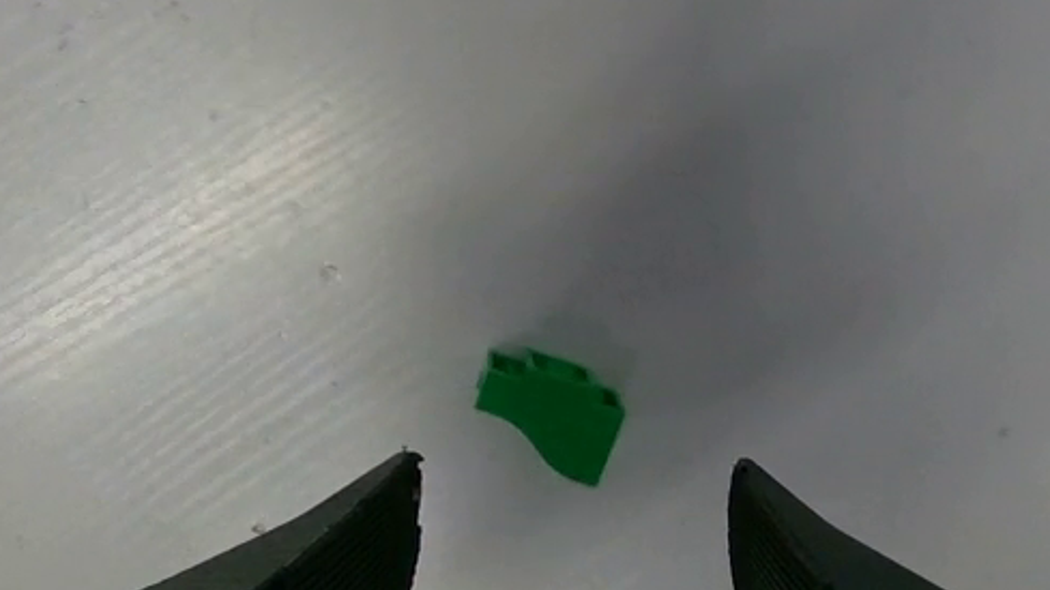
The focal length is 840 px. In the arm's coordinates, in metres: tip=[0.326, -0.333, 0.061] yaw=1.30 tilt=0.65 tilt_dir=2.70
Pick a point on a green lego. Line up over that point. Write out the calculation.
Green lego: at (548, 395)
Spot straight below the gripper: (558, 414)
Offset right in the picture ≈ -0.002 m
Offset up in the picture ≈ 0.004 m
Picture right, in the arm's axes = (cos(yaw), sin(yaw)) = (cos(1.30), sin(1.30)) = (0.267, 0.964)
Picture up, in the arm's axes = (-sin(yaw), cos(yaw)) = (-0.964, 0.267)
Move = offset right × picture right + offset up × picture up = -0.002 × (0.267, 0.964) + 0.004 × (-0.964, 0.267) = (-0.004, -0.001) m
Goal = tip + move = (0.326, -0.333) + (-0.004, -0.001) = (0.322, -0.334) m
Distance to move = √((-0.004)² + (-0.001)²) = 0.004 m
Already lined up (within 0.02 m)? 0.004 < 0.02, so yes
